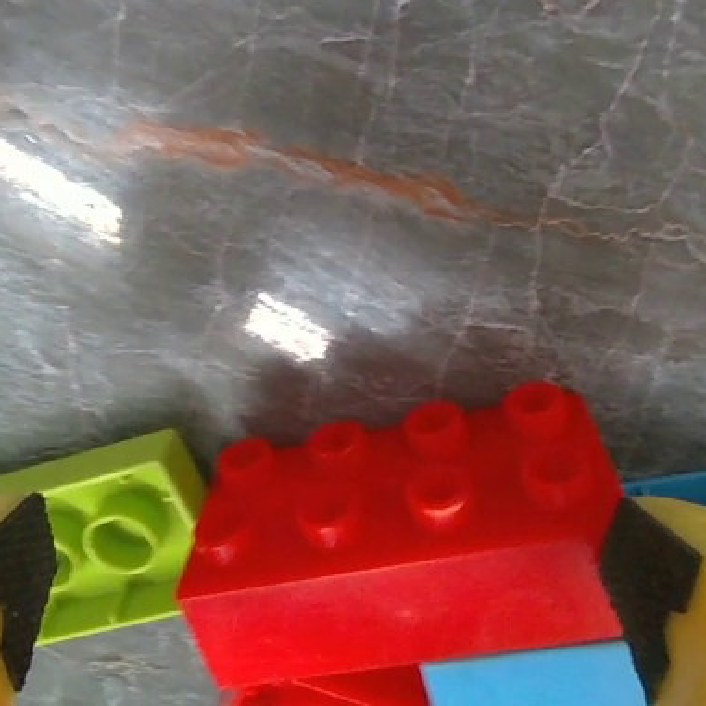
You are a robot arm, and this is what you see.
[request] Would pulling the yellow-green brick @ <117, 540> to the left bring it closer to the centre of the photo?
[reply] no
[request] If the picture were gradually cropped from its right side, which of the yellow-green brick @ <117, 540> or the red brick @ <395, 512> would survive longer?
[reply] the yellow-green brick
